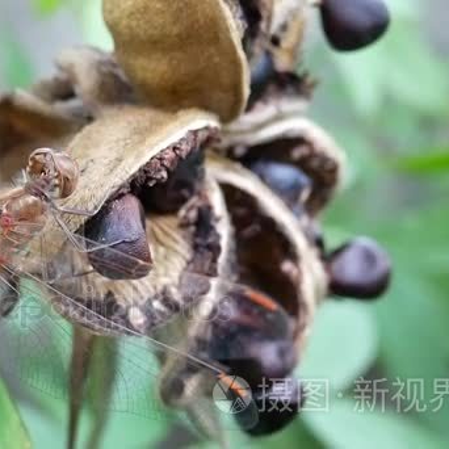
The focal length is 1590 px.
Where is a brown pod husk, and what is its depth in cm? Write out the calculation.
Pixel: (250, 265)
Endpoints: (192, 405), (271, 192)
Apparent span = √((271 - 192)² + (405 - 192)²) = 227 px
True span ≈ 2.3 cm
Distance = focal length × true span / apparent span = 1590 × 2.3 / 227 = 16.1 cm
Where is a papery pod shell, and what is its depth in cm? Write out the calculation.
Pixel: (131, 170)
Endpoints: (137, 106), (139, 330)
Apparent span = √((139 - 137)² + (330 - 106)²) = 224 px
True span ≈ 2.2 cm
Distance = focal length × true span / apparent span = 1590 × 2.2 / 224 = 15.6 cm
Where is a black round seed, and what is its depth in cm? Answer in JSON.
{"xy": [120, 239], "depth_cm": 14.5}
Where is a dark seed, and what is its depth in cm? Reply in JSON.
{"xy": [251, 340], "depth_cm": 16.1}
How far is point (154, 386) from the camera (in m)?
0.163
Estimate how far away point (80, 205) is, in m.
0.148
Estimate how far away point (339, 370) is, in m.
0.217
